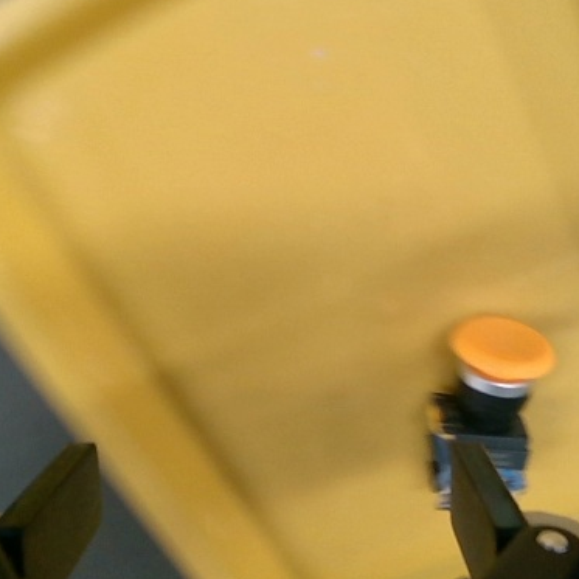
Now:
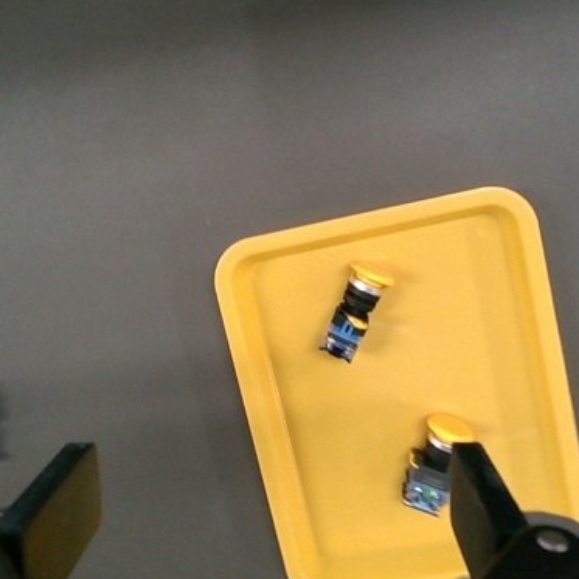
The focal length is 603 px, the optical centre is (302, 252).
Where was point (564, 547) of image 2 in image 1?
on the gripper
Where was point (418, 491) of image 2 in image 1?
hidden
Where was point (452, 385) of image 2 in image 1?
[485, 252]
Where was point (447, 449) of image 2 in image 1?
[507, 390]
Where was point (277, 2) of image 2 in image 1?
out of view
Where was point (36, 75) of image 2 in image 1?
out of view
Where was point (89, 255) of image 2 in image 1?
out of view
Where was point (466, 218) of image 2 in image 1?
out of view
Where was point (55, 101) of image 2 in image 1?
out of view
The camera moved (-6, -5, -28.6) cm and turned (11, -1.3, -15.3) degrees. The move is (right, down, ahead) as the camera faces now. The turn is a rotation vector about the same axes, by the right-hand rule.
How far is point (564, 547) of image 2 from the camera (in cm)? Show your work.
In image 1: it moves with the camera, so can't triangulate
Depth by eye ≈ 10.1 cm
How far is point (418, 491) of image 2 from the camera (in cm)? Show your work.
In image 1: hidden, so can't triangulate
Depth by eye ≈ 50.5 cm
